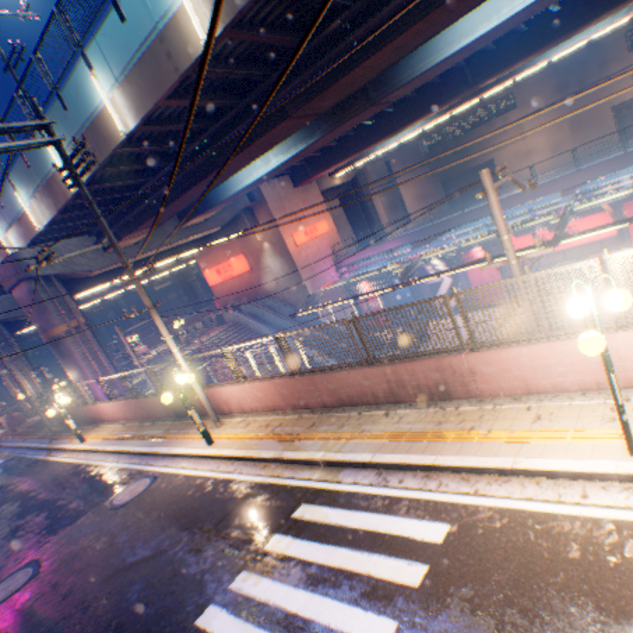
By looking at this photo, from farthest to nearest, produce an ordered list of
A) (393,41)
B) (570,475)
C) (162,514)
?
(393,41)
(162,514)
(570,475)

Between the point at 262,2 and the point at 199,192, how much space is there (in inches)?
425

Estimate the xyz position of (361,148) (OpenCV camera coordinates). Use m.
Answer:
(3.39, -11.90, 33.04)

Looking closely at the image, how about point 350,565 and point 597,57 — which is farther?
point 597,57

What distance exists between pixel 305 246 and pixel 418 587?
112 feet

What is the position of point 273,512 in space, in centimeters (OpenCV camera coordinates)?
(-81, 379, 844)

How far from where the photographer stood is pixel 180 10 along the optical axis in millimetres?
12169

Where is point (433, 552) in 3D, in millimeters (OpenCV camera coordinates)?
(1589, 3191, 5667)

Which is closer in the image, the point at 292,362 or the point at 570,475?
the point at 570,475

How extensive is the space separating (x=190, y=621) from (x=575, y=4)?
29526mm

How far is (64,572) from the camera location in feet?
32.9

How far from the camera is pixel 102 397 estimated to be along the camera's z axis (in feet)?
86.4

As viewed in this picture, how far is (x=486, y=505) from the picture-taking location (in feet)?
19.8

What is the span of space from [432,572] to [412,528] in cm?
91

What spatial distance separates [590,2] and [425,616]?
92.7 feet

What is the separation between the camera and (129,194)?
2240cm

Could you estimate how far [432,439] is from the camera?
25.9 ft

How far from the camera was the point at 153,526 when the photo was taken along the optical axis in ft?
33.5

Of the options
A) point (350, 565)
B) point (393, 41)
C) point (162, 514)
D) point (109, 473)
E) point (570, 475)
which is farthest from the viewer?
point (109, 473)

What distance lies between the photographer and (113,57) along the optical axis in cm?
1444

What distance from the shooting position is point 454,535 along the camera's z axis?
5768 millimetres

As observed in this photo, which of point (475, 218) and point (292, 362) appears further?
point (475, 218)

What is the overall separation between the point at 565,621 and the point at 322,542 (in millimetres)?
3783
